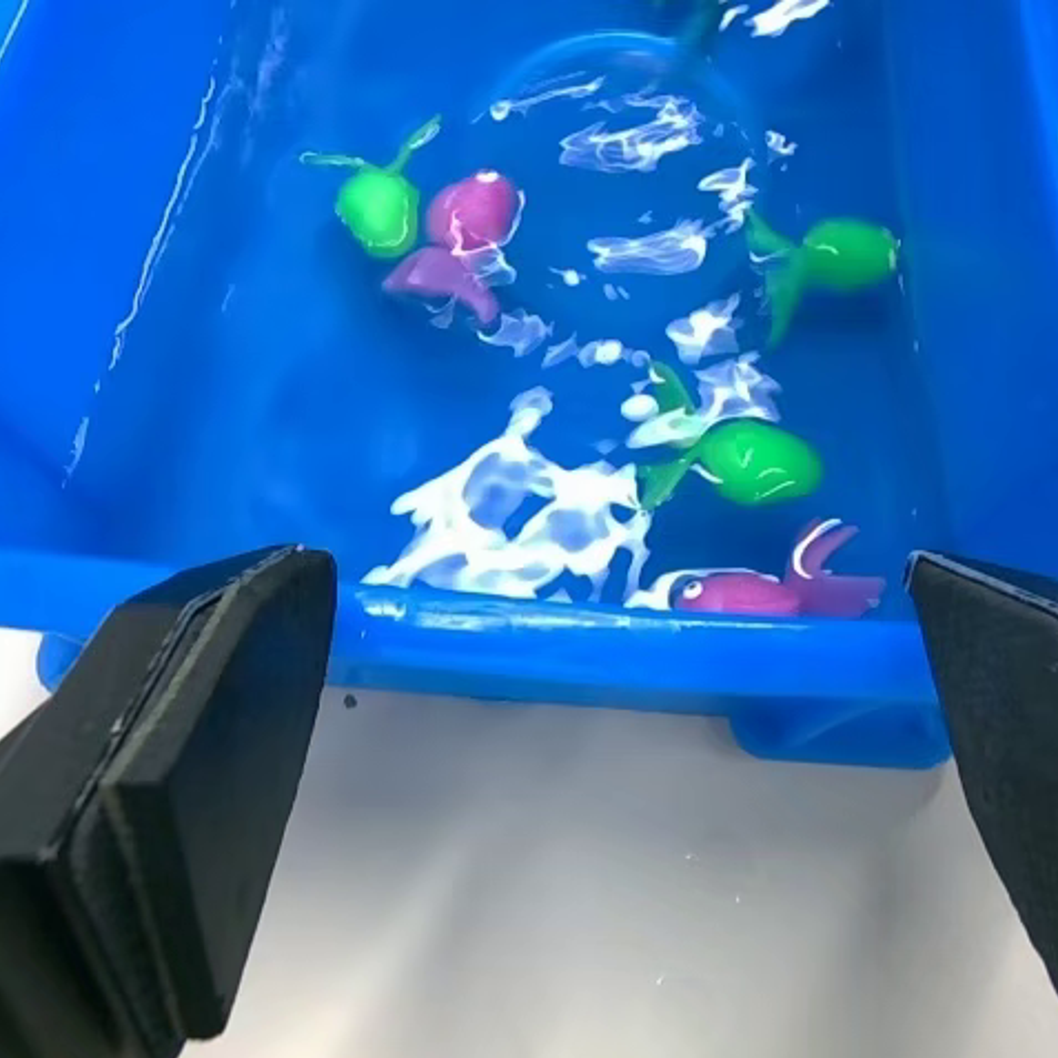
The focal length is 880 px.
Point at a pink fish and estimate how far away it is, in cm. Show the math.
Location: (429, 271)
Endpoints: (401, 264), (493, 295)
Span in the image = sqrt((493 - 401)**2 + (295 - 264)**2) = 97 px
Real span ~ 2.1 cm
Depth = focal length * real span / span in the image = 880 * 2.1 / 97 = 19.1 cm
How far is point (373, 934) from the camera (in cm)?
15.5
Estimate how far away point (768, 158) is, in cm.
20.3
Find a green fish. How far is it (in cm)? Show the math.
Location: (843, 253)
Endpoints: (769, 278), (897, 253)
Span in the image = sqrt((897 - 769)**2 + (278 - 253)**2) = 130 px
Real span ~ 2.7 cm
Depth = focal length * real span / span in the image = 880 * 2.7 / 130 = 18.3 cm
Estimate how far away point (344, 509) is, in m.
0.171
